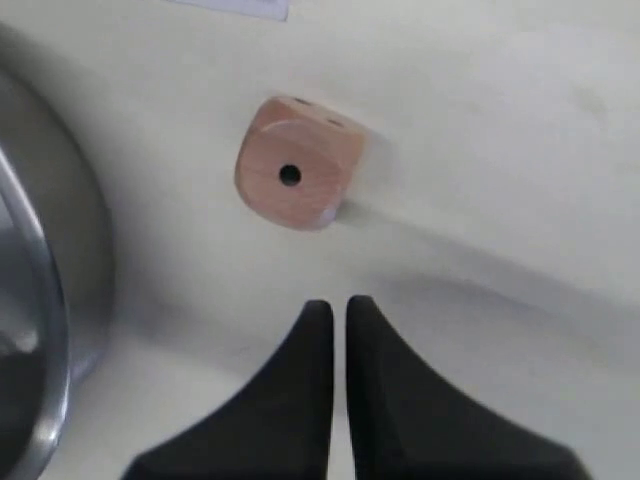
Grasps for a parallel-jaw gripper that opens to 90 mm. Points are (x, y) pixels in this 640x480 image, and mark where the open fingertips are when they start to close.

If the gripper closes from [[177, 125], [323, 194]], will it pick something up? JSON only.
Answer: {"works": false, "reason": "finger_hits_object"}

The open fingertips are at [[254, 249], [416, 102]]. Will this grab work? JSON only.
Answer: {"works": true}

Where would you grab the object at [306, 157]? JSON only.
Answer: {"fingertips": [[225, 124], [388, 191]]}

